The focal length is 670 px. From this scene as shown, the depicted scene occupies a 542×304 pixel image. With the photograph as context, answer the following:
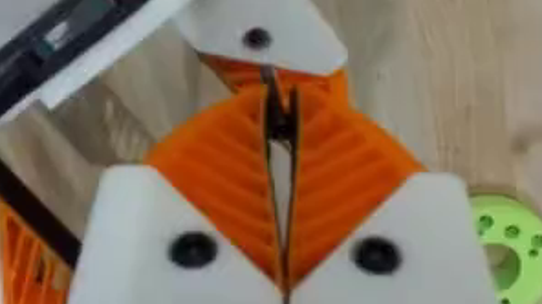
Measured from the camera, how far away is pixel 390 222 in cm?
14.9

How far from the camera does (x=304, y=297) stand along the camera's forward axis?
126 millimetres

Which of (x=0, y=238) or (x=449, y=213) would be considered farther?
(x=0, y=238)

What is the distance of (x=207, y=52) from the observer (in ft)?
0.751

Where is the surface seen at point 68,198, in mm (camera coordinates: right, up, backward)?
(-132, -30, -443)

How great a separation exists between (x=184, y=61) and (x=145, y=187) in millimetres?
254

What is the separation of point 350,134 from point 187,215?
0.051 meters

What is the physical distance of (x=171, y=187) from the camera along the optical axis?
6.45 inches

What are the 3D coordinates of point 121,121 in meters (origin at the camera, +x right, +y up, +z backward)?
(-0.094, 0.019, -0.423)

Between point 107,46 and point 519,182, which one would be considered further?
point 519,182

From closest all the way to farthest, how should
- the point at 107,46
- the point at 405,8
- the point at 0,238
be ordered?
the point at 107,46
the point at 0,238
the point at 405,8

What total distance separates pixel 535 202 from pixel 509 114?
66mm

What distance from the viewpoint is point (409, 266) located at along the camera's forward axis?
5.26 inches

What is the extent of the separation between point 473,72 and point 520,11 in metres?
0.046

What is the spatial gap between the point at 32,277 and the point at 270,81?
13.0cm

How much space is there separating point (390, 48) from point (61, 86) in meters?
0.245

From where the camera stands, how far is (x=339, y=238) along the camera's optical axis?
0.148 meters

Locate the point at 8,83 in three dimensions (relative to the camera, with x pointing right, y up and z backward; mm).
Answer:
(-84, 22, -213)

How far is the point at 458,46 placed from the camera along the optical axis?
1.340ft

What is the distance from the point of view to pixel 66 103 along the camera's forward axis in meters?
0.418

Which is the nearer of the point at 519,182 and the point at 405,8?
the point at 405,8

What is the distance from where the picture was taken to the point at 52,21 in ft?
0.663

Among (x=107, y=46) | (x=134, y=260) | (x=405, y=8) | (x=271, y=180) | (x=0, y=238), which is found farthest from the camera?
(x=405, y=8)
